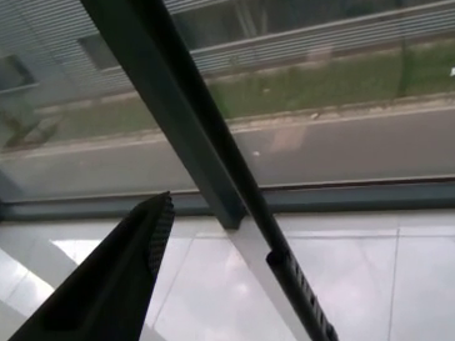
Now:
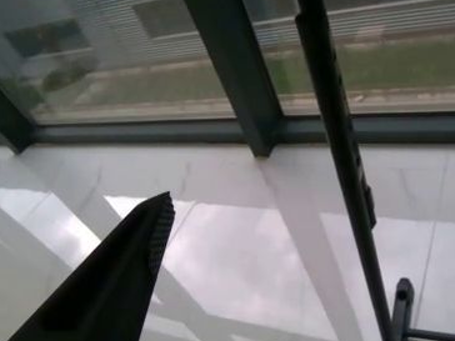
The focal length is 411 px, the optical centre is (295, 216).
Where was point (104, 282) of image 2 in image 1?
on the gripper
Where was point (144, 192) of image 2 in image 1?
hidden
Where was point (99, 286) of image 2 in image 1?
on the gripper
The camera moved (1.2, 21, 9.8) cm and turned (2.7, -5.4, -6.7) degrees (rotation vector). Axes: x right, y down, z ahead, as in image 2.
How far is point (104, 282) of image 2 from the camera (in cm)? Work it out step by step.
In image 1: it moves with the camera, so can't triangulate
Estimated depth ≈ 16.5 cm
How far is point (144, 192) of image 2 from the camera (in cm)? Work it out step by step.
In image 1: hidden, so can't triangulate
Estimated depth ≈ 104.9 cm
